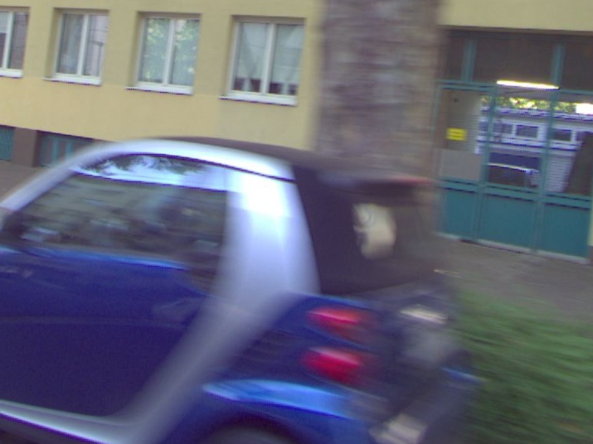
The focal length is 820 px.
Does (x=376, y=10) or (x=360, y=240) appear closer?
(x=360, y=240)

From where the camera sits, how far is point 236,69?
18.1 m

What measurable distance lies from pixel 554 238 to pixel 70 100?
11.3m

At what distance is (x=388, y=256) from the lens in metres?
3.34

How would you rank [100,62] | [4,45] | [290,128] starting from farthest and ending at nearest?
[4,45] → [100,62] → [290,128]

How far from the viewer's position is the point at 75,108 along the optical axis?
19.5 m

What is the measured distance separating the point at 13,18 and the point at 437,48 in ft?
58.7

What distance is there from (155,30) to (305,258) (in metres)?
16.8

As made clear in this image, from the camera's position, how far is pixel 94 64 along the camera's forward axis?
64.5 ft

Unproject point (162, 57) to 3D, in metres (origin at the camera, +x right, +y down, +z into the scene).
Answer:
(-3.16, -3.73, 18.92)

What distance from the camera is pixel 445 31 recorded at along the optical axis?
18.4ft

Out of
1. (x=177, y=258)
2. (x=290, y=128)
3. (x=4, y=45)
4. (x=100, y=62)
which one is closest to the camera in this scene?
(x=177, y=258)

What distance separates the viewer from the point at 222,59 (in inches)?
704

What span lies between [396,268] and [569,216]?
518 inches

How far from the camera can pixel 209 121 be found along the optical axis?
59.0 ft

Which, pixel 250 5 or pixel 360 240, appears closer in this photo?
pixel 360 240

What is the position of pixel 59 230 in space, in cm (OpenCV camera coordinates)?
(-114, 5, 386)

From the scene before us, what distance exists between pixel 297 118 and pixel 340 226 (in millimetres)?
14211

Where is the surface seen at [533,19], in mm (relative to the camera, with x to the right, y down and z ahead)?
(4232, -3543, 15264)

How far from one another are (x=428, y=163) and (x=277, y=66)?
12.8 meters

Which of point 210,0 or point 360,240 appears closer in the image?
point 360,240

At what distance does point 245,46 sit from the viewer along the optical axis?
59.0 feet

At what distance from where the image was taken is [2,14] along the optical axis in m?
20.9
